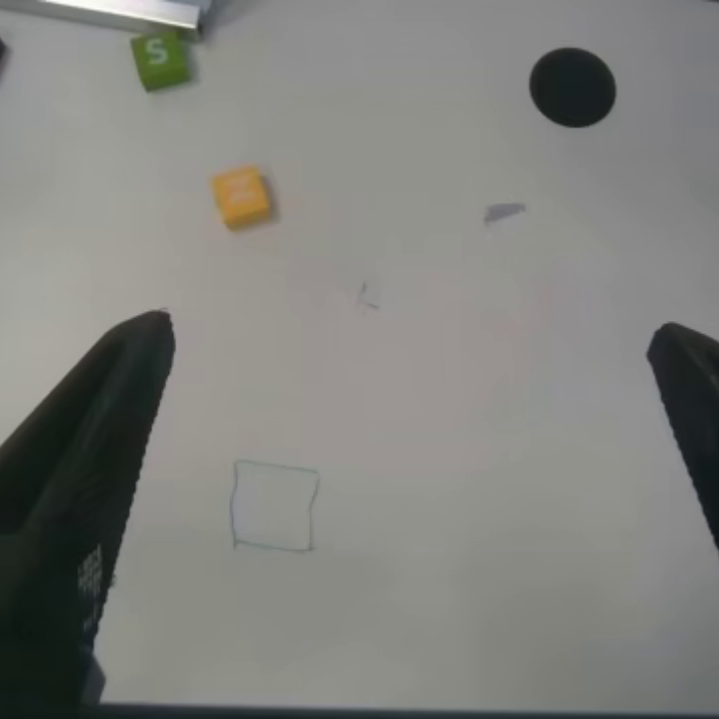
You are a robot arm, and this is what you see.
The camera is 39 centimetres above the tabletop.
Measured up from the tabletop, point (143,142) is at 0 centimetres.
